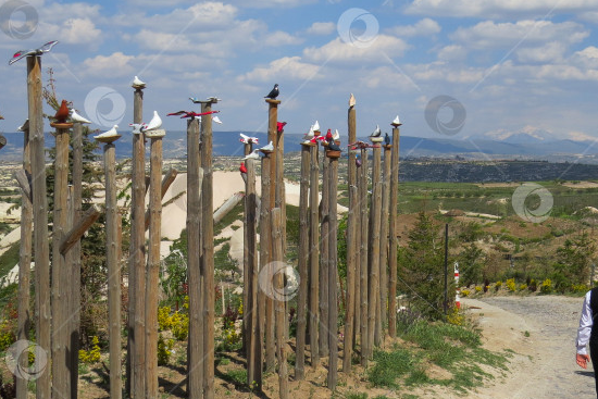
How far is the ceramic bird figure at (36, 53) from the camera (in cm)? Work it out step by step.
Edges: (9, 59), (55, 45)
Actual size ≈ 36.6 cm
Apparent size = √((55 − 9)² + (59 − 45)²) = 48 px
Focal length ≈ 750 px
Distance = focal length × actual size ÷ apparent size = 750 × 36.6 ÷ 48 = 571.9 cm
